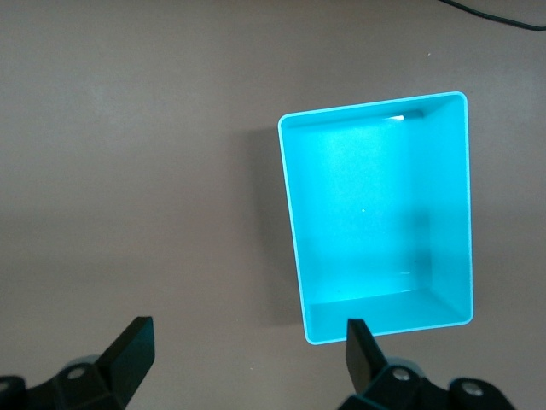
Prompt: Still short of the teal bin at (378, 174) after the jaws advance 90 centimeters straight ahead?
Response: nope

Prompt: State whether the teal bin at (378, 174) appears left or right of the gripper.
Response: right

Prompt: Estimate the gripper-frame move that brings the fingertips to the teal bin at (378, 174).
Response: 17.6 centimeters to the right, 6.8 centimeters up, 36.3 centimeters forward

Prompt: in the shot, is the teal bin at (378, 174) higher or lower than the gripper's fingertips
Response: higher

